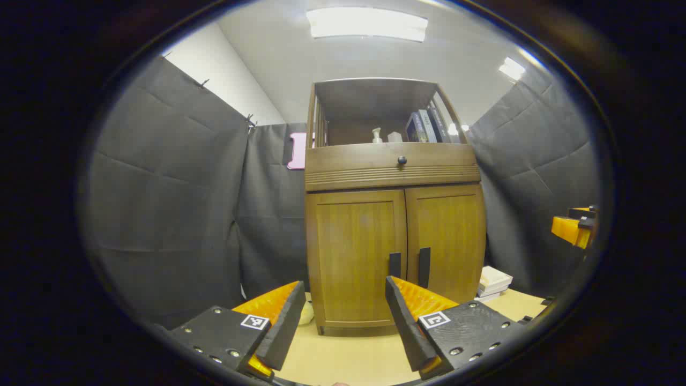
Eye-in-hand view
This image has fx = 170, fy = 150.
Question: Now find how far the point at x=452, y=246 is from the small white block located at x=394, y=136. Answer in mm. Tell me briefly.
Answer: Just about 526 mm.

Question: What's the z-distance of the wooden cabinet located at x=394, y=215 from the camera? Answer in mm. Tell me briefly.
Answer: Around 422 mm.

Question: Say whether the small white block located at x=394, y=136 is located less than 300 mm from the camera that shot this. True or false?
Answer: false

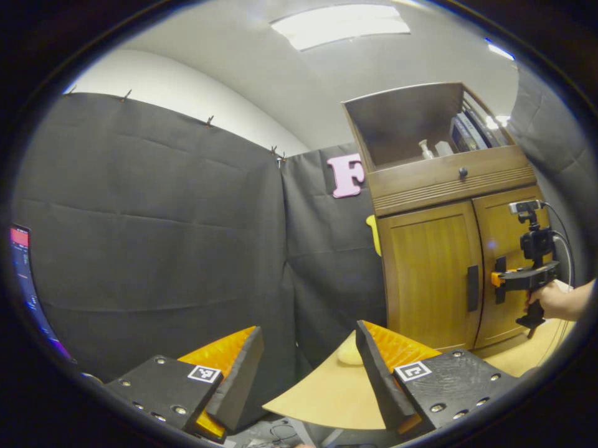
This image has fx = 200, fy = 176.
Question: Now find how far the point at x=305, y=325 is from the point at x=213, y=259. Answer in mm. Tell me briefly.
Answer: Just about 858 mm.

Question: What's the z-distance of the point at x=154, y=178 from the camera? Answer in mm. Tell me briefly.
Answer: Around 850 mm.

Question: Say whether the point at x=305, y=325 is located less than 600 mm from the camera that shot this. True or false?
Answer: false

